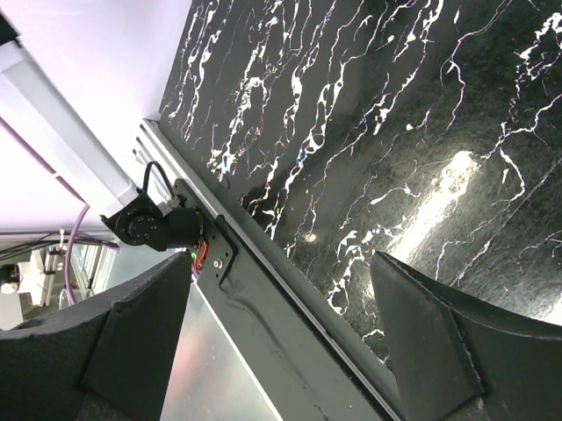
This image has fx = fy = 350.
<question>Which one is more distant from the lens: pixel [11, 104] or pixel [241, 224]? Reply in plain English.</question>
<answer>Checking pixel [11, 104] against pixel [241, 224], the farther from the camera turns out to be pixel [241, 224].</answer>
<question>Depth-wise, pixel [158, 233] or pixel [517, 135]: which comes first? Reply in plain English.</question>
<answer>Comparing how far pixel [158, 233] and pixel [517, 135] are from the camera, the nearer is pixel [517, 135].</answer>
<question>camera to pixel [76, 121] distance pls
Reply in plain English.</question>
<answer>Pixel [76, 121] sits 35.9 centimetres from the camera.</answer>
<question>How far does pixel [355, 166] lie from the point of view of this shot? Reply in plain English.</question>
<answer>The image puts pixel [355, 166] at a depth of 35.3 centimetres.</answer>
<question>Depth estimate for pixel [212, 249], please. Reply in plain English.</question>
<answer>The distance from the camera to pixel [212, 249] is 51.1 centimetres.</answer>
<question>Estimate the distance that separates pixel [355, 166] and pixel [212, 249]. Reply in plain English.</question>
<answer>Straight-line distance, pixel [355, 166] to pixel [212, 249]: 25.9 centimetres.</answer>
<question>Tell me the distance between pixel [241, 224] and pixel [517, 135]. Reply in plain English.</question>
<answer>Taking depth into account, pixel [241, 224] and pixel [517, 135] are 33.4 centimetres apart.</answer>
